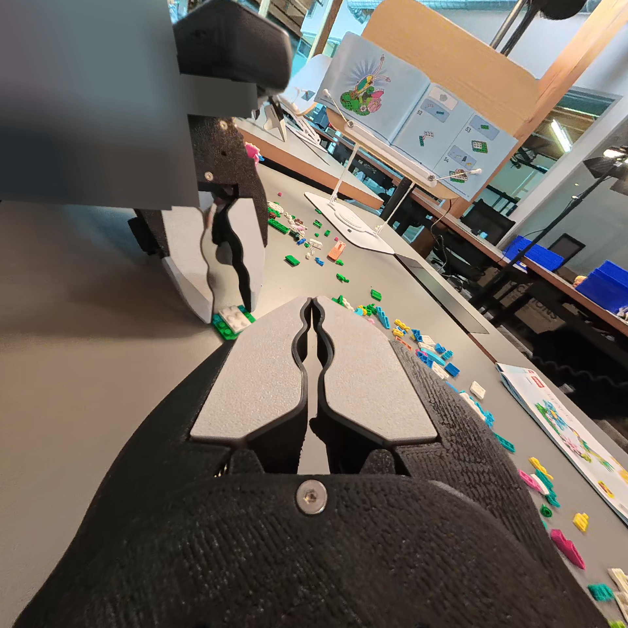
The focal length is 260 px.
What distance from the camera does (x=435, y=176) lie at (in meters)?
0.52

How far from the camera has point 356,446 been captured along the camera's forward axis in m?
0.07

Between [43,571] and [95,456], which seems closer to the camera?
[43,571]

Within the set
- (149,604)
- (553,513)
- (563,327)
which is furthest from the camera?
(563,327)

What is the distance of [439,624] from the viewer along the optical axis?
3.6 cm

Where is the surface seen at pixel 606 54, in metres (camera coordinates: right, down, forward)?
(3.094, -2.742, 2.783)

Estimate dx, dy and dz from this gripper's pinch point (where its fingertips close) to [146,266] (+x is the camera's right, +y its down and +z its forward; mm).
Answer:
(-140, -30, 77)

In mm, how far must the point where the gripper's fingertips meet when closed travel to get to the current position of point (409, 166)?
499

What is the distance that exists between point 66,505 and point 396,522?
0.13 metres

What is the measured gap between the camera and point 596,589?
0.644 ft

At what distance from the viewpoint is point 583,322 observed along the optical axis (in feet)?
4.11

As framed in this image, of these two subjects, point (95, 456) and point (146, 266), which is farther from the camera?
point (146, 266)

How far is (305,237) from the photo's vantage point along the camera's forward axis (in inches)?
17.17

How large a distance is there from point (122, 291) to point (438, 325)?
42.6cm

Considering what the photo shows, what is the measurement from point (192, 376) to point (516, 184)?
467.3 centimetres

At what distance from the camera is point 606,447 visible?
0.41m

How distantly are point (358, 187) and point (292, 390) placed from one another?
0.87 meters

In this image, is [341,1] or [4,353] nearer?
[4,353]

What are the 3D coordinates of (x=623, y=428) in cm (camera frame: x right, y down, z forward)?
(301.7, 112.2, 257.0)

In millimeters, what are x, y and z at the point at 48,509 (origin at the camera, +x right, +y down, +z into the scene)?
(-104, 76, 103)

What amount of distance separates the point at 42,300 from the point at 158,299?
0.203 ft

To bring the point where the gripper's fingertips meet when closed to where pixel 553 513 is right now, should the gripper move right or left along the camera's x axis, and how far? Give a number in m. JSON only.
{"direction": "right", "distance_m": 0.218}

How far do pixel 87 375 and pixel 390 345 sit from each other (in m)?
0.16

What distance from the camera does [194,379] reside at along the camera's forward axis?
7.8 cm

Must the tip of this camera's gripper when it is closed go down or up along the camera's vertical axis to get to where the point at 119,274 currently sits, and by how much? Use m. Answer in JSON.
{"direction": "up", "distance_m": 0.020}

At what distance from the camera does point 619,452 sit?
0.42 metres

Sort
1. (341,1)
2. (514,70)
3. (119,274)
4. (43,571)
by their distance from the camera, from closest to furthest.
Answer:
(43,571) → (119,274) → (514,70) → (341,1)
